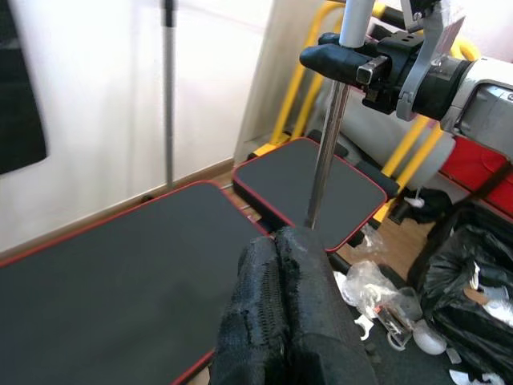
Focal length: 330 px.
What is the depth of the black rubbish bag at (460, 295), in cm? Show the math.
Physical size ≈ 46.8 cm
Edge pixels: (460, 210), (460, 354)
Size in pixels = 354 - 210 = 144 px
Distance from the camera = focal length * physical size / size in pixels = 330 * 46.8 / 144 = 107.2 cm
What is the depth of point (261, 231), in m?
0.607
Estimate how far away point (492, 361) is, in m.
0.936
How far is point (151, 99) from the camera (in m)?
0.892
